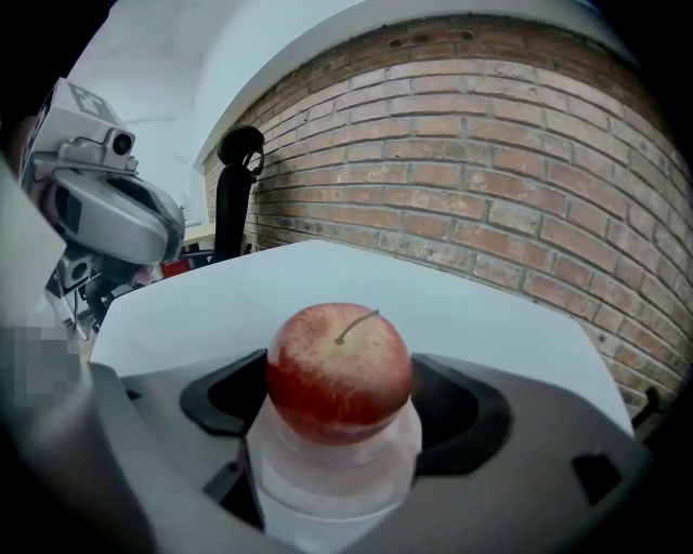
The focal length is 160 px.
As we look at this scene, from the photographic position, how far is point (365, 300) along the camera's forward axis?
25.2 cm

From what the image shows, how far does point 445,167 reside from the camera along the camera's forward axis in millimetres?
278

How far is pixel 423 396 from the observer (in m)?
0.066

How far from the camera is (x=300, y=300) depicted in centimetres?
24.8

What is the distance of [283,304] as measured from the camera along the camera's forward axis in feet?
0.774

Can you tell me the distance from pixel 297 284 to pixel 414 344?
0.705 feet

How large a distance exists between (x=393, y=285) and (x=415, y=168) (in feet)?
0.909

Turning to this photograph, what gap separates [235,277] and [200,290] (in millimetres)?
73

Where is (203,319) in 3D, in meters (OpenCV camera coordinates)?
(-0.198, 0.061, 0.187)

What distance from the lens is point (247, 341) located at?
0.550ft

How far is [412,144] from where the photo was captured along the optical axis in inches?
11.82

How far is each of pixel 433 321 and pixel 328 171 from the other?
504 mm

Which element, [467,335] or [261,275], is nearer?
[467,335]

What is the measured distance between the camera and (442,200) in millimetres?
309

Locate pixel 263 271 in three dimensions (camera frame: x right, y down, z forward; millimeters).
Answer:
(-169, -12, 331)

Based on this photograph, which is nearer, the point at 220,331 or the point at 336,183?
the point at 220,331

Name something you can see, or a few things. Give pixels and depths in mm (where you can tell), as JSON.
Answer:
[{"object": "apple", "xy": [339, 371], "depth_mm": 61}, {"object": "plate", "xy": [337, 482]}, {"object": "brick wall", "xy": [487, 183]}]

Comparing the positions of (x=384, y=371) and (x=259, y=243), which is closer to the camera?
(x=384, y=371)
